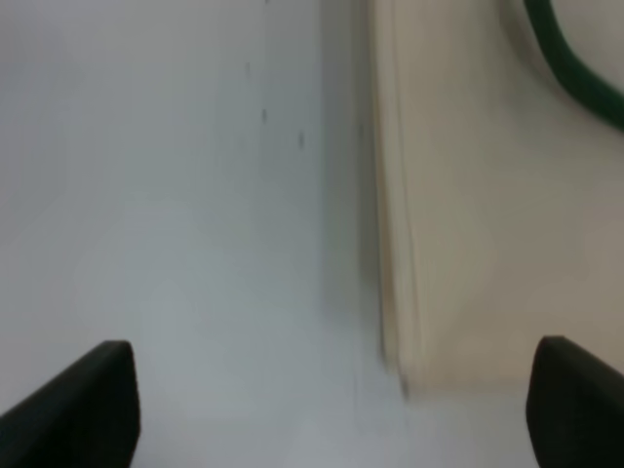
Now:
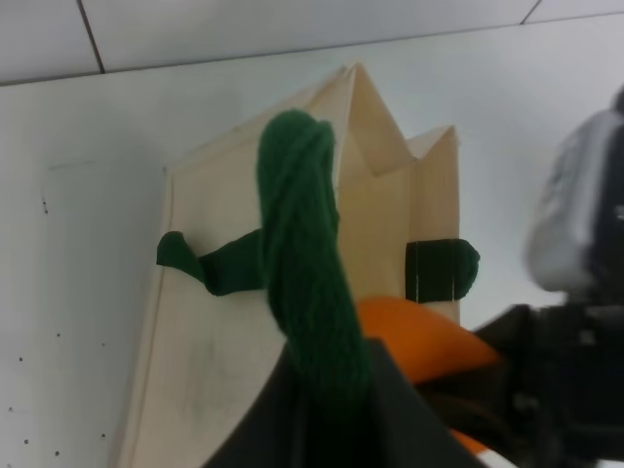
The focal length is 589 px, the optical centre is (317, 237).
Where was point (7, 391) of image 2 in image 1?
[255, 21]
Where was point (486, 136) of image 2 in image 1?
out of view
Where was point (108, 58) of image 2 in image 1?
out of view
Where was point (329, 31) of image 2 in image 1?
out of view
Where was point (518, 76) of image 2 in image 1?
out of view
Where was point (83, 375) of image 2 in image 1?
[354, 18]
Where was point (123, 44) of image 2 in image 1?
out of view
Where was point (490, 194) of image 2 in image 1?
out of view
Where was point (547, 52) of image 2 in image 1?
out of view
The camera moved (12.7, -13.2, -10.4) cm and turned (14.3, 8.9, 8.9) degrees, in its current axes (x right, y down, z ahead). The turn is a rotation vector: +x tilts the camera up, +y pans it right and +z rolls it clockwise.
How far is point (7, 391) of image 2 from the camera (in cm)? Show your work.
In image 1: (255, 21)
Lens distortion: small
With the camera's turn undone = (255, 21) rotated by (-14.3, -8.9, -8.9) degrees = (145, 191)
Disparity in y = 191 - 391 = -200 px
Pixels from centre = 191 - 237 = -46 px
Depth = (focal length * move down - pixels from centre * move ahead) / disparity = (589 * (-13.2) - (-46) * (-10.4)) / (-200) = (-7774.8 - 478.4) / (-200) = -8253.2 / (-200) = 41.3 cm
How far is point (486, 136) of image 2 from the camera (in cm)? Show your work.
In image 1: out of view, so can't triangulate
Depth: about 52.2 cm
